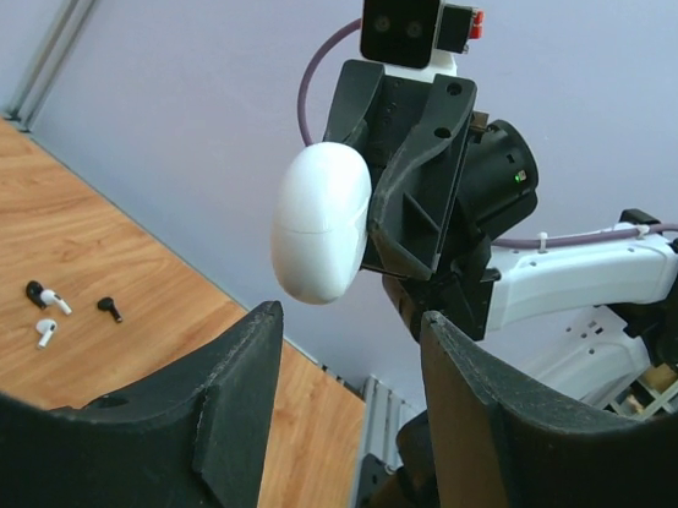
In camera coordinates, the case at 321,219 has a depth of 12.5cm.
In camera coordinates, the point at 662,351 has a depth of 42.0cm.
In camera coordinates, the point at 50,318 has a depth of 46.5cm.
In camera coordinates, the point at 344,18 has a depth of 70.6cm.
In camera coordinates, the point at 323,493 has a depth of 51.1cm.
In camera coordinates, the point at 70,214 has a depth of 63.0cm.
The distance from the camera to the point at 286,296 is 81.8cm.
